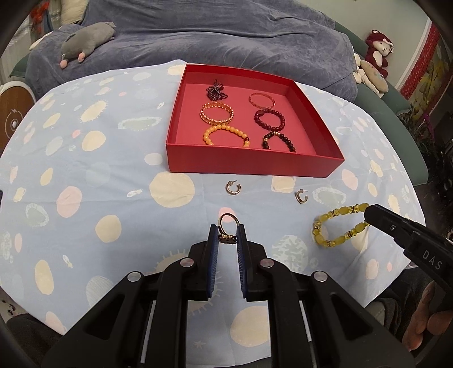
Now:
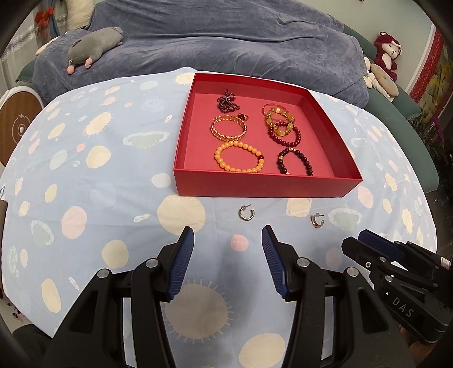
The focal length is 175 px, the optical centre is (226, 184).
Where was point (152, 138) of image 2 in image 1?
[145, 122]
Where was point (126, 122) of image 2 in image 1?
[121, 109]
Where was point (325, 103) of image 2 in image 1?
[311, 94]
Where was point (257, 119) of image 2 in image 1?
[244, 106]
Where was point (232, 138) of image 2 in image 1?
[220, 122]
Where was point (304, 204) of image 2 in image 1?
[289, 181]
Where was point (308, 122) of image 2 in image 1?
[293, 110]
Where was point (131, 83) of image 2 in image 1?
[125, 74]
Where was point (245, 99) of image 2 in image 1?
[233, 89]
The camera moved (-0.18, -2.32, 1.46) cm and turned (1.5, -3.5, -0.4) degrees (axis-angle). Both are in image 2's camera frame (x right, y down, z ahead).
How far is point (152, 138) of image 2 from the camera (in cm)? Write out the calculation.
Match in image 1: (145, 122)
Lens distortion: too large to triangulate
Depth ≈ 24.2 cm
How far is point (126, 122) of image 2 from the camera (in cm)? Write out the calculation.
Match in image 1: (121, 109)
Lens distortion: too large to triangulate
Depth ≈ 25.6 cm
